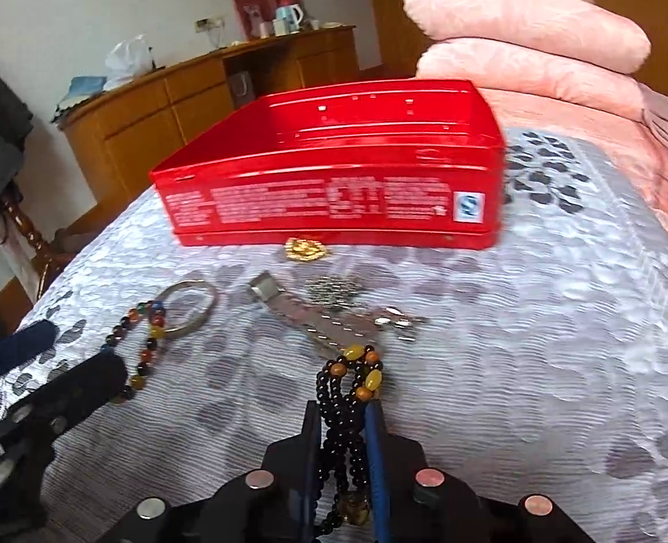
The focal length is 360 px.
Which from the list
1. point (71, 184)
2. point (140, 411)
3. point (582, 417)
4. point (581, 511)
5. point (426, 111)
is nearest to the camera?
point (581, 511)

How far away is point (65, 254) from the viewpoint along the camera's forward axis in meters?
1.236

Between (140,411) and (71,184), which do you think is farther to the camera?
(71,184)

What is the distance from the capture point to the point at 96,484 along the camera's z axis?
121 millimetres

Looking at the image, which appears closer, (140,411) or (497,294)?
(140,411)

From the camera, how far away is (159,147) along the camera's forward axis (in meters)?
1.457

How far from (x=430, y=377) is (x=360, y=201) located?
11.0 cm

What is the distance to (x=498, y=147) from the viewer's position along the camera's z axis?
0.547ft

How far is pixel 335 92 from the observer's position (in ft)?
1.227

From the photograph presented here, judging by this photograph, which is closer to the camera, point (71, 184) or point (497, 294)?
point (497, 294)

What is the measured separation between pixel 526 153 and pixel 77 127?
1.768 meters

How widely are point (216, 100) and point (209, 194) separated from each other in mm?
1733

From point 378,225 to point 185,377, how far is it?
140mm

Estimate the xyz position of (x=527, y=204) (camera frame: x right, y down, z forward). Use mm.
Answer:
(144, -55, 239)

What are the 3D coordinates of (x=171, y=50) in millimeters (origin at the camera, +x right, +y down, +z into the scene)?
(-981, -1385, 1718)

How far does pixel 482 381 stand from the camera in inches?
5.41

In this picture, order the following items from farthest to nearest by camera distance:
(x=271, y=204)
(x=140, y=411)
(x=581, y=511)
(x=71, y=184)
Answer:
(x=71, y=184), (x=271, y=204), (x=140, y=411), (x=581, y=511)

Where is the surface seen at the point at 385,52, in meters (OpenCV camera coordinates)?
(0.560, -2.555, 3.546)

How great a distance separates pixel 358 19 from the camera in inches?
123.21

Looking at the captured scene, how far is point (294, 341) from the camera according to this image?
0.574 ft

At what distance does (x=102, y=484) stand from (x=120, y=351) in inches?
3.51

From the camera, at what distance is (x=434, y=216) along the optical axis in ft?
0.662

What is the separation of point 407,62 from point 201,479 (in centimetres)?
424.5
